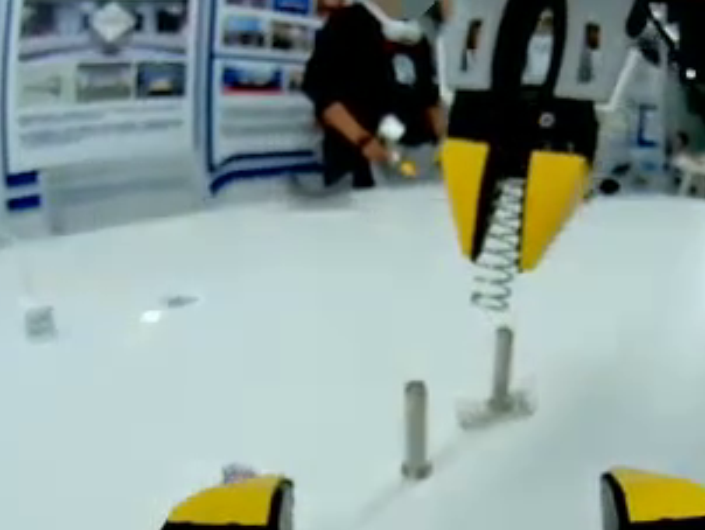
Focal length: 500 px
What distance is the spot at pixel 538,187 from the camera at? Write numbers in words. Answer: One hundred sixty-nine millimetres
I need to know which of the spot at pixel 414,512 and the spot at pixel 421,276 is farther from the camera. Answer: The spot at pixel 421,276
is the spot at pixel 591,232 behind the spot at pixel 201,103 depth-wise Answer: No
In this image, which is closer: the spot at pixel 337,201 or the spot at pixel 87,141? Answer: The spot at pixel 337,201
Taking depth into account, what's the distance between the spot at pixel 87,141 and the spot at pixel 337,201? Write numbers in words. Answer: One thousand three hundred forty-eight millimetres
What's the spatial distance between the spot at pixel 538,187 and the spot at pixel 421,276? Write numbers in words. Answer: Four hundred forty-eight millimetres
